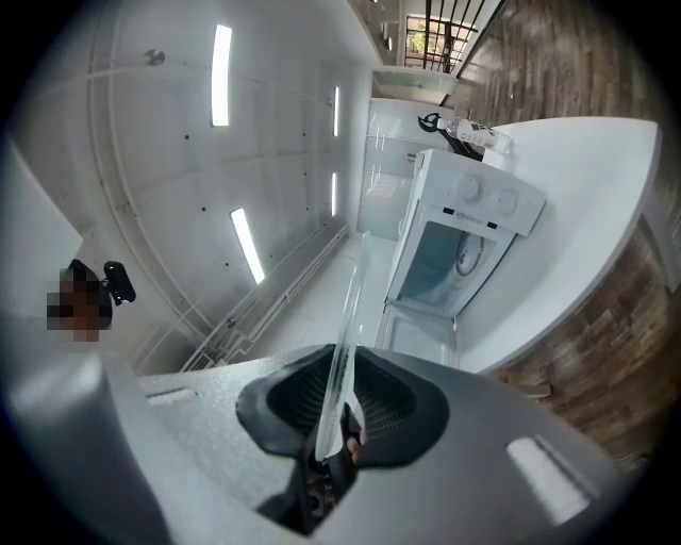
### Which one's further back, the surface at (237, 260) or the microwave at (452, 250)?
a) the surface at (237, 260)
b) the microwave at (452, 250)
a

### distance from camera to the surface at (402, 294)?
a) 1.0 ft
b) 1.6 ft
b

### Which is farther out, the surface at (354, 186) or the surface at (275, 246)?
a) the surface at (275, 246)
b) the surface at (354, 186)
b

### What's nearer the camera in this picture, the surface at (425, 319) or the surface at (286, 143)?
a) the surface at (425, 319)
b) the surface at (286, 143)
a

